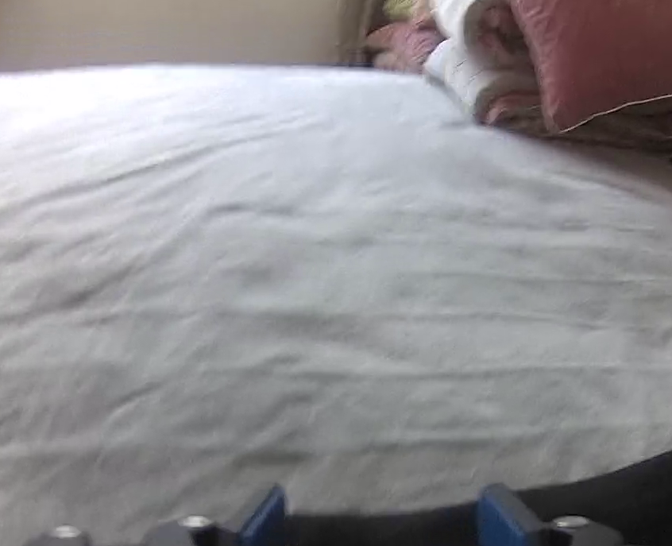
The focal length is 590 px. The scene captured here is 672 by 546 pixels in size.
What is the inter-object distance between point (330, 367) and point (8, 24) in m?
2.57

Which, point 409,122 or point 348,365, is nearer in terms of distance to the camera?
point 348,365

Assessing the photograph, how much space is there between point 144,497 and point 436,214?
0.38m

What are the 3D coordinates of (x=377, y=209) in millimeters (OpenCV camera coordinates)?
(36, -55, 515)

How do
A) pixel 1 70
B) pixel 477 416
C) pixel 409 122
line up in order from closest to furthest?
pixel 477 416, pixel 409 122, pixel 1 70

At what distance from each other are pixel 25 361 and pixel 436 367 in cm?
21.1

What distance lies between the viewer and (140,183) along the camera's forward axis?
531 mm

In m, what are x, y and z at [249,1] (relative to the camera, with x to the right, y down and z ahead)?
(-0.371, -1.143, 2.289)

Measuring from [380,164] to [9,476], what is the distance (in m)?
0.53

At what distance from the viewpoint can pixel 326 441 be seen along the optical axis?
0.24 m

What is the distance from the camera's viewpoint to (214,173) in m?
0.57

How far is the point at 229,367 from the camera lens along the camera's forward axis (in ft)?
0.93

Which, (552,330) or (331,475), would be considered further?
(552,330)

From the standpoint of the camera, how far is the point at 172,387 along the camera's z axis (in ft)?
0.86

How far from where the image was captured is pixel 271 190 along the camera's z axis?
53.8cm

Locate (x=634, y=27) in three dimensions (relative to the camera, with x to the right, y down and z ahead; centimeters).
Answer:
(42.2, -37.5, 73.9)

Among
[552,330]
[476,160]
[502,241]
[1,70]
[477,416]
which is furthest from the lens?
[1,70]

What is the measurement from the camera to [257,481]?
0.707 feet

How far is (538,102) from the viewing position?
0.94 meters

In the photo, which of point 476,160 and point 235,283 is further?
point 476,160

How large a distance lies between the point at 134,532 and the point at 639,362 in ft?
0.95

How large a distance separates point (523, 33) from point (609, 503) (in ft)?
2.97

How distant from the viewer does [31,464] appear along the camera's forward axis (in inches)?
8.15
